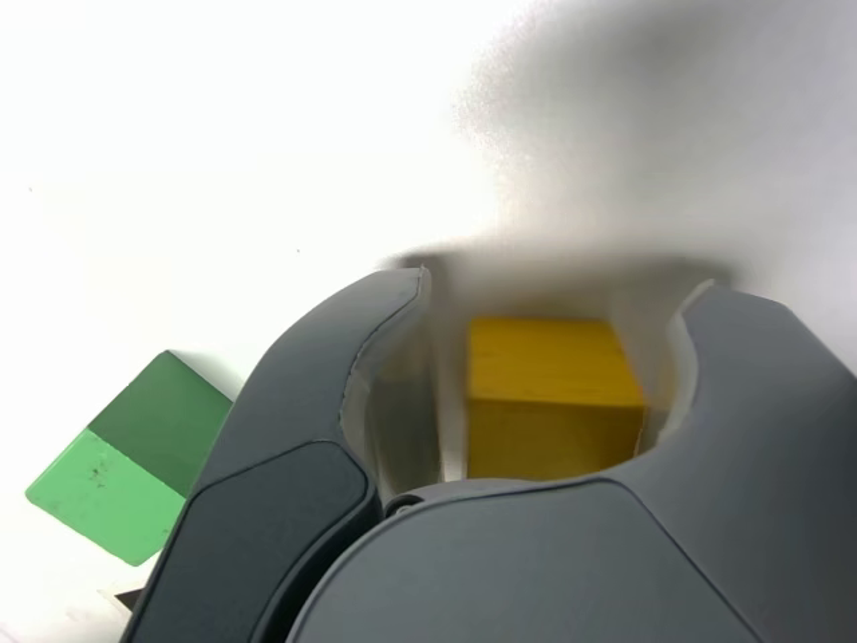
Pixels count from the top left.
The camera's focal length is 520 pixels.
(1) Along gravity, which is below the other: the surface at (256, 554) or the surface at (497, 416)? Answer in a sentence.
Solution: Of the surface at (256, 554) and the surface at (497, 416), the surface at (497, 416) is lower.
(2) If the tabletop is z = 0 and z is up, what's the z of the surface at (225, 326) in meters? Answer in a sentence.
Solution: The surface at (225, 326) is 0.000 m above the tabletop.
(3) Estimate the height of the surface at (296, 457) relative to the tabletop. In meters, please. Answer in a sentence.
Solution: Measured up from the tabletop, the surface at (296, 457) is at 0.083 m.
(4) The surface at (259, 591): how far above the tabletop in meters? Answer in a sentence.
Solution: Relative to the tabletop, the height of the surface at (259, 591) is 0.101 m.
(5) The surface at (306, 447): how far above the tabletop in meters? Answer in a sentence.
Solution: The surface at (306, 447) is 0.081 m above the tabletop.
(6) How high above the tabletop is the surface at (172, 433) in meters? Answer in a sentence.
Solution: Measured up from the tabletop, the surface at (172, 433) is at 0.025 m.
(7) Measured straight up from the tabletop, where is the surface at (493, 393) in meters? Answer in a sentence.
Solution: Measured up from the tabletop, the surface at (493, 393) is at 0.038 m.
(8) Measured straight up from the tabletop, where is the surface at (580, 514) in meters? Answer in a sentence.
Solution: Relative to the tabletop, the height of the surface at (580, 514) is 0.094 m.
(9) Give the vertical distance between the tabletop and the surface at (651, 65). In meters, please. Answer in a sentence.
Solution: The surface at (651, 65) is 0.000 m above the tabletop.
